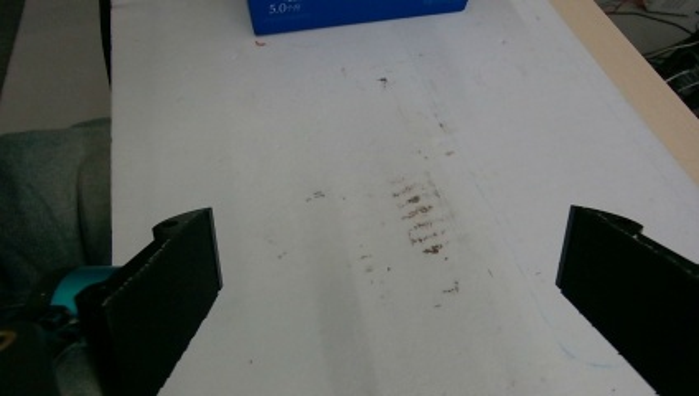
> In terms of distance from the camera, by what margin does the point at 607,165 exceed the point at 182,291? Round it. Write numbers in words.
twenty-five centimetres
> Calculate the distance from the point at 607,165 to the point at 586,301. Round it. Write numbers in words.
thirty-one centimetres
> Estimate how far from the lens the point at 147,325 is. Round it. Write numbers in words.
seven centimetres
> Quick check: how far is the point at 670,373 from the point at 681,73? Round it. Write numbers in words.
one hundred seventy-three centimetres
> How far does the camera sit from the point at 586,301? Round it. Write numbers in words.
nine centimetres
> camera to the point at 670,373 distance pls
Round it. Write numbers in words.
seven centimetres
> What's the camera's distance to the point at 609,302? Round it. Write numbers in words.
eight centimetres
